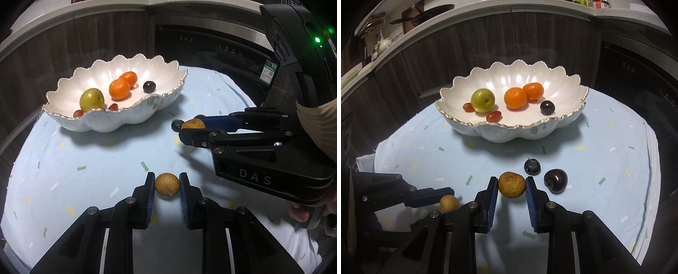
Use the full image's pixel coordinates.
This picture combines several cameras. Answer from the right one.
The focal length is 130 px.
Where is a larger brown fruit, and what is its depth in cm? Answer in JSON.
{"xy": [511, 184], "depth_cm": 10.6}
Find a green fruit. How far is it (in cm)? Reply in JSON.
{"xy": [482, 100], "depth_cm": 22.1}
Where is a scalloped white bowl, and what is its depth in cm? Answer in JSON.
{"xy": [531, 134], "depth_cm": 15.4}
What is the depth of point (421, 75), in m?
0.503
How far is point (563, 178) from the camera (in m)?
0.133
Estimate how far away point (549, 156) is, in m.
0.180
